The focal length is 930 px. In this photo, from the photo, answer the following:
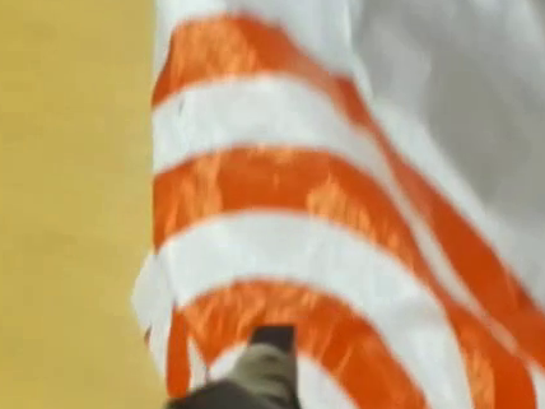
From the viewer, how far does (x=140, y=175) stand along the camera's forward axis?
0.548 metres

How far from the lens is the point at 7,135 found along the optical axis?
0.611 meters

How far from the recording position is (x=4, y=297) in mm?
629

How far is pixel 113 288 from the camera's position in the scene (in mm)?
571

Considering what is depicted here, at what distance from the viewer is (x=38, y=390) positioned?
2.029 ft

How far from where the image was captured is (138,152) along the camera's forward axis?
0.548 m

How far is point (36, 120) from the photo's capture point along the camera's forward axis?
23.38 inches

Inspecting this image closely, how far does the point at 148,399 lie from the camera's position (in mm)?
561

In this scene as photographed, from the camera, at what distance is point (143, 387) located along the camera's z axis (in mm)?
564
